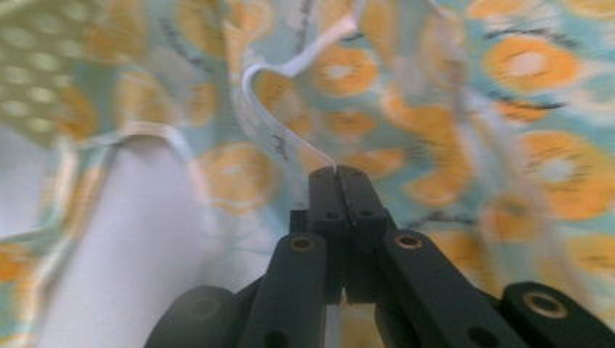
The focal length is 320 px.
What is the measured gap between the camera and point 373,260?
0.08 meters

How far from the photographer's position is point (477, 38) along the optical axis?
0.20 meters

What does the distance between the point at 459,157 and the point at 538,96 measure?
0.07 meters

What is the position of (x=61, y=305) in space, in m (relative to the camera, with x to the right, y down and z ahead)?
(-0.117, 0.063, 0.149)

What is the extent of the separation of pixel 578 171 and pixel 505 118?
4.1 centimetres

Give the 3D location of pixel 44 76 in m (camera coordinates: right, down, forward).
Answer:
(-0.145, -0.054, 0.173)

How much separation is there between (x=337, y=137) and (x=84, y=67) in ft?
0.49

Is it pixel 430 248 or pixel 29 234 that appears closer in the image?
pixel 430 248

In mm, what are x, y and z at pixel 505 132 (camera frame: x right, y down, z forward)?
(97, -20, 154)

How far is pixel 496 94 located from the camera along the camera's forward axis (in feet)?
0.57

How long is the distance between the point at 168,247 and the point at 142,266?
15 millimetres

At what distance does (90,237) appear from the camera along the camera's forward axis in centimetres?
16.5

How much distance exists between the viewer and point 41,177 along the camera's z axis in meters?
0.20

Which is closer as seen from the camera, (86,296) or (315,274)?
(315,274)

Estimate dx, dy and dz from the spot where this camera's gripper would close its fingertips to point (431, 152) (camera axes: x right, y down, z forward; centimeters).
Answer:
(4.7, -1.6, 3.0)

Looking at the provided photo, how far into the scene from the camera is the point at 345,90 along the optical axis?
0.545 feet

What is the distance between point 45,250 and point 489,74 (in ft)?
0.85

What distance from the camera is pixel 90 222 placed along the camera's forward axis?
169 mm

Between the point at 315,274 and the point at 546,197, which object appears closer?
the point at 315,274

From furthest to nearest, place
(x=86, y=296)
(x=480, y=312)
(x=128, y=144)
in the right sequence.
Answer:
(x=128, y=144)
(x=86, y=296)
(x=480, y=312)

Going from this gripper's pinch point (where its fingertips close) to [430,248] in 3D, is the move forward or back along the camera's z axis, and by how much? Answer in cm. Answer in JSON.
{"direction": "back", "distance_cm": 4.4}

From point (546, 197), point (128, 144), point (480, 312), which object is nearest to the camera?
point (480, 312)

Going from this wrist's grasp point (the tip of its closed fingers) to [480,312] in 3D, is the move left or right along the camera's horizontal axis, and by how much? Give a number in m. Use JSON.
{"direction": "right", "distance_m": 0.019}

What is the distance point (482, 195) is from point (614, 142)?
3.11 inches

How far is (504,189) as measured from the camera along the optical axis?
127mm

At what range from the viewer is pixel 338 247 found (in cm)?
7.8

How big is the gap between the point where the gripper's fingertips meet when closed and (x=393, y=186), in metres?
0.04
